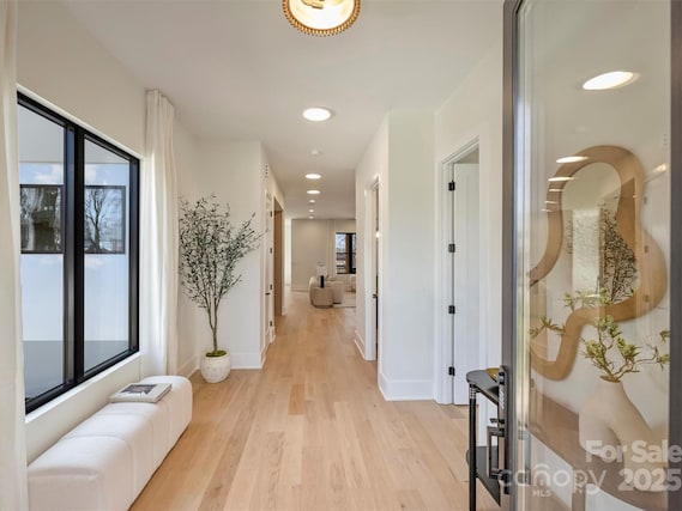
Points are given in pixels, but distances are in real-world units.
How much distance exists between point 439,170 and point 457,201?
1.07 feet

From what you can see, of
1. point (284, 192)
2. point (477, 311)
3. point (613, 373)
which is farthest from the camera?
point (284, 192)

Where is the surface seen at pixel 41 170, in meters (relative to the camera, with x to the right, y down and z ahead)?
(-1.71, -0.48, 1.83)

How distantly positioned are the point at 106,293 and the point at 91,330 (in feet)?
1.03

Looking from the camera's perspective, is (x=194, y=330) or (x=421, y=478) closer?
(x=421, y=478)

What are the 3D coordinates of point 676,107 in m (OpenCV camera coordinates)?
(0.53, -0.24, 0.56)

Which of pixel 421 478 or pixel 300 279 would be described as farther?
pixel 300 279

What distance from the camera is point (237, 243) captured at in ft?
12.1

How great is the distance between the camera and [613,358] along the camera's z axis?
0.93 meters

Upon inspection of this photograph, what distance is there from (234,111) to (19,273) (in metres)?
2.25

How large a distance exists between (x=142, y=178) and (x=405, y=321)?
2.62 meters

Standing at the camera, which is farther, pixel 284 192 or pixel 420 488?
pixel 284 192

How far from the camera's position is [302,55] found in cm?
216

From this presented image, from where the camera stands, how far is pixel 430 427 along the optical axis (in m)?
2.69

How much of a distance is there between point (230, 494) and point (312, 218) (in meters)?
10.8

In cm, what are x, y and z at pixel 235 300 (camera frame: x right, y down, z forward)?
(-124, 53, 387)

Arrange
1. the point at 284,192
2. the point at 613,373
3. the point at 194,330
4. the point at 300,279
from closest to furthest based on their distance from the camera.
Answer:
1. the point at 613,373
2. the point at 194,330
3. the point at 284,192
4. the point at 300,279

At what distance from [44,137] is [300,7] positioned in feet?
5.21

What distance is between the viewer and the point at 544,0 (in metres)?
1.02

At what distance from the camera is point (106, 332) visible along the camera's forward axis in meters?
2.40

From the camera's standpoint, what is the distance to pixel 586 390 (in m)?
1.00

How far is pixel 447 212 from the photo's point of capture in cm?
308

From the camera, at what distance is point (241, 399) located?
3127 millimetres
